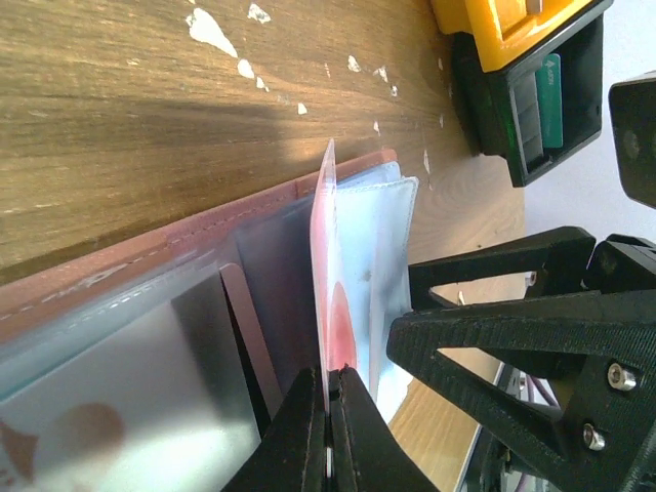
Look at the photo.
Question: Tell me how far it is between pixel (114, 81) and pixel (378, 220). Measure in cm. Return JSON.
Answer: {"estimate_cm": 9.0}

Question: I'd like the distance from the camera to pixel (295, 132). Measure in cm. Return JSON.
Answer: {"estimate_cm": 11.5}

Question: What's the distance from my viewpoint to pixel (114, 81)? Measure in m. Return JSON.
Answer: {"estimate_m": 0.071}

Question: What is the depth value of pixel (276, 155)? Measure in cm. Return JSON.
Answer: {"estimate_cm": 10.8}

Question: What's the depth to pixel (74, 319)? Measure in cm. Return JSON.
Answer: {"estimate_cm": 6.6}

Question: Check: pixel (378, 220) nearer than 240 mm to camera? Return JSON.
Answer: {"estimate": true}

